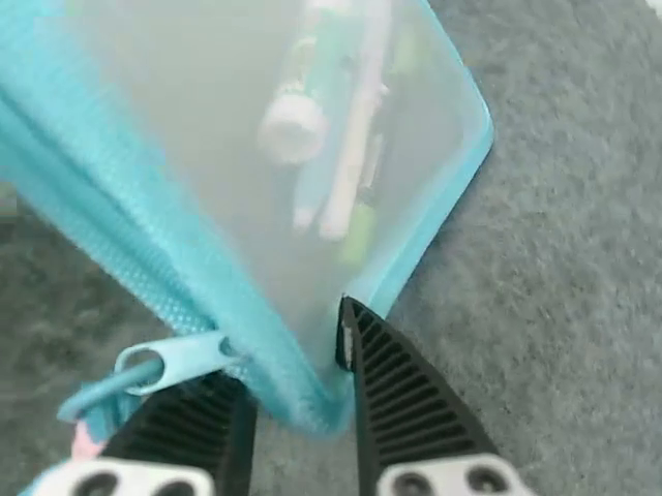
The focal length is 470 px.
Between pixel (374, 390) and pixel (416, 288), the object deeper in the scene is pixel (416, 288).
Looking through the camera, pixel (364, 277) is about 16.1 cm away.
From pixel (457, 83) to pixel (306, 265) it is 11.8 cm.
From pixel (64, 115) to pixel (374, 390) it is 7.7 cm.
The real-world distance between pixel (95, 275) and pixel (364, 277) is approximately 10.2 cm.
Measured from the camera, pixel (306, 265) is 13.8 cm away.
